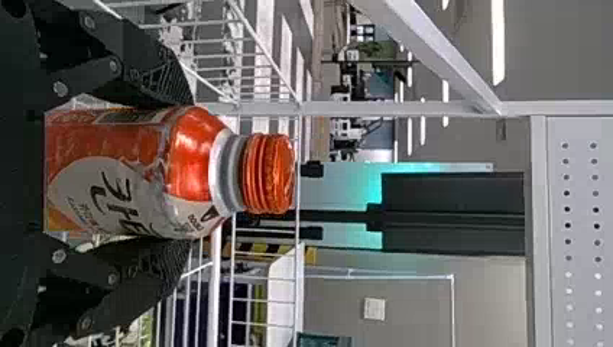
For the spot at pixel (365,263) and the spot at pixel (451,200), whose distance to the camera is larger?

The spot at pixel (365,263).

Measured from the camera, is the spot at pixel (272,106) farther than the spot at pixel (479,236)?

No.

What's the length of the vector from the spot at pixel (272,106) to the spot at pixel (479,236)?

Around 1.12 m.

Quick one: the spot at pixel (318,194) nearer the lens than the spot at pixel (366,78)?

Yes.

Taking depth into account, what's the distance between the spot at pixel (427,184) and the spot at pixel (365,263)?

Around 0.88 m.

Let me know the depth of the spot at pixel (427,184).

Around 1.24 m.

